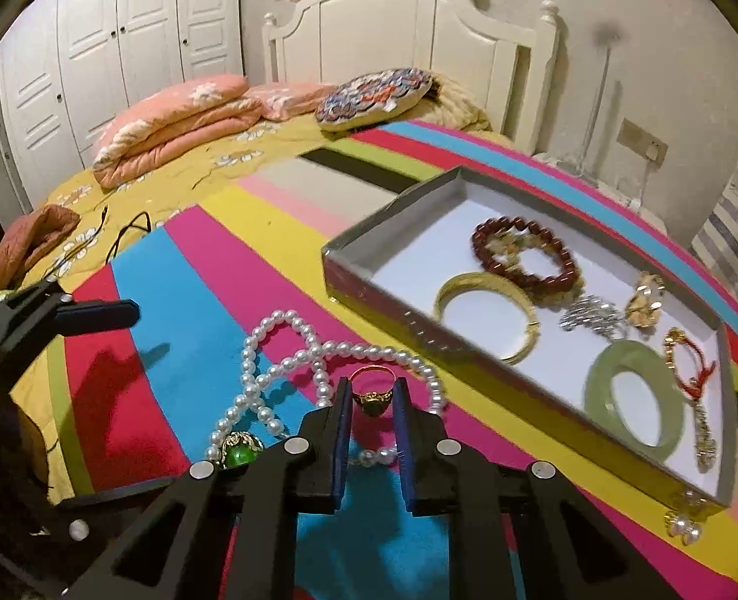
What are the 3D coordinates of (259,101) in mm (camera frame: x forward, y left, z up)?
(1016, 447, 820)

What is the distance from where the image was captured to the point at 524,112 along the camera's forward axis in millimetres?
782

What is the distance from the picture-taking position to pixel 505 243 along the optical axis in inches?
8.02

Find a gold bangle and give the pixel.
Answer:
(489,313)

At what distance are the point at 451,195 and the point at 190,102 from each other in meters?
1.099

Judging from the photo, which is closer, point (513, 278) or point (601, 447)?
point (601, 447)

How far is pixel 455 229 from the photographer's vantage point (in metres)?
0.226

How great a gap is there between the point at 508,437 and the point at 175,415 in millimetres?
165

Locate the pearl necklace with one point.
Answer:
(290, 368)

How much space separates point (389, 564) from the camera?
8.7cm

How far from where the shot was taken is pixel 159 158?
2.636ft

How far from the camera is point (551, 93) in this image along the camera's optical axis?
0.708 metres

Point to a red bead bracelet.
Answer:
(526, 258)

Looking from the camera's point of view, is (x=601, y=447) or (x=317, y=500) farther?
(x=601, y=447)

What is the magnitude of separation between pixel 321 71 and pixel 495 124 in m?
0.921

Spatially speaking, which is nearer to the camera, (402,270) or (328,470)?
(328,470)

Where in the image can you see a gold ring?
[373,388]

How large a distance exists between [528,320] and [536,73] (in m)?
0.976

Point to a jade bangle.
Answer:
(633, 397)

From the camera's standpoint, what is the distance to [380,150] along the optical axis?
349mm

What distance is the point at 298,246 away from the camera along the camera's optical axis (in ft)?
0.707

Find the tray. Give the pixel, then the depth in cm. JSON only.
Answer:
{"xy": [369, 233], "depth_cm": 18.5}

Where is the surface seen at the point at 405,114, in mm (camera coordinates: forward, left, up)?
(755, -102, 525)
